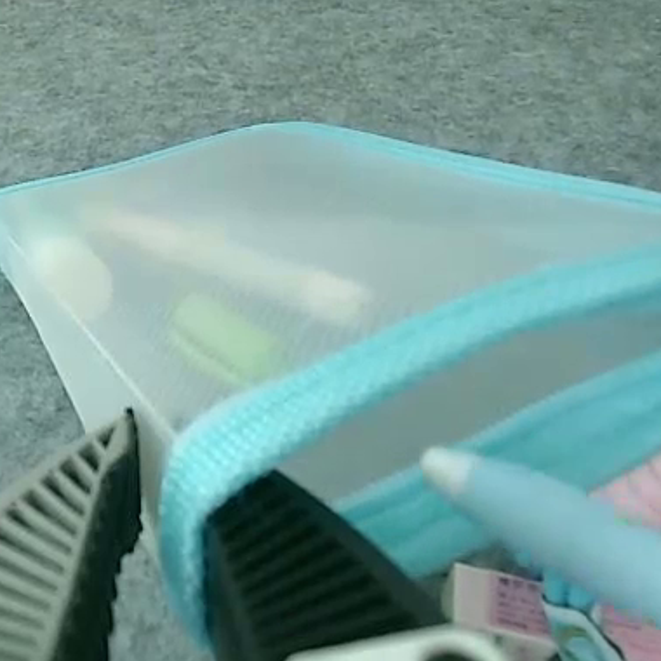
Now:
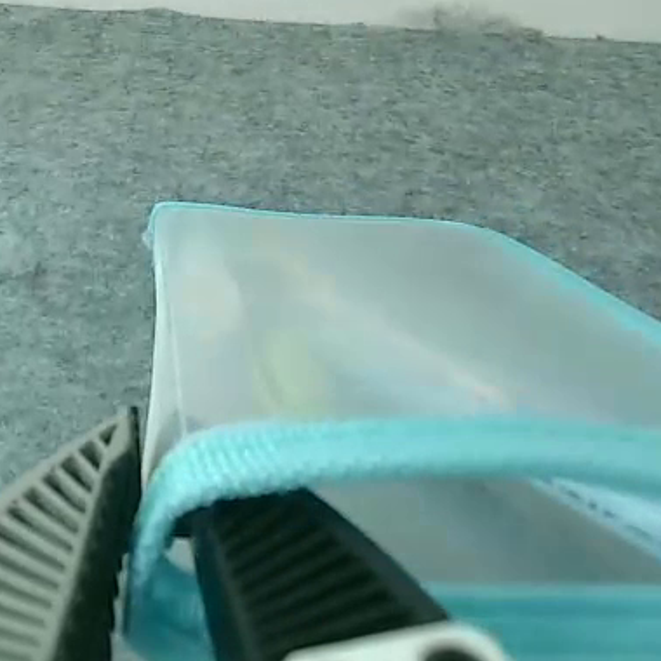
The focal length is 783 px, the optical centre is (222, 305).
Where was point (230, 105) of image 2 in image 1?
[27, 80]
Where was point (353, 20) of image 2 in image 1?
out of view
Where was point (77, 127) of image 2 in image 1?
out of view
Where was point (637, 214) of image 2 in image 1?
[437, 112]
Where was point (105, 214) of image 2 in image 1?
out of view
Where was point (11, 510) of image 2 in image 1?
on the gripper
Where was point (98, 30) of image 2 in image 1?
out of view
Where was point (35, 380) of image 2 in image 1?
out of view
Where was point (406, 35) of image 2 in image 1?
out of view
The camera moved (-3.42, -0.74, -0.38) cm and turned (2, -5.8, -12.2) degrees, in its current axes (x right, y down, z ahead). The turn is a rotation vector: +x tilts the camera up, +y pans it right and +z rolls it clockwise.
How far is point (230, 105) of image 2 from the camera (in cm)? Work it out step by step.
Same point in image 1: (27, 80)
Lens distortion: small
Without the rotation = (27, 80) rotated by (-2, 5.8, 12.2) degrees = (158, 86)
Shift in x = 158 − 230 = -72 px
Pixels from centre = 158 − 222 = -64 px
Depth = (focal length × move right − pixels from centre × move ahead) / shift = (783 × (-3.42) − (-64) × (-0.38)) / (-72) = (-2677.86 − 24.32) / (-72) = -2702.18 / (-72) = 37.5 cm
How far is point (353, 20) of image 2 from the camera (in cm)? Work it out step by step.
Same point in image 1: out of view, so can't triangulate
Estimated depth ≈ 42.7 cm
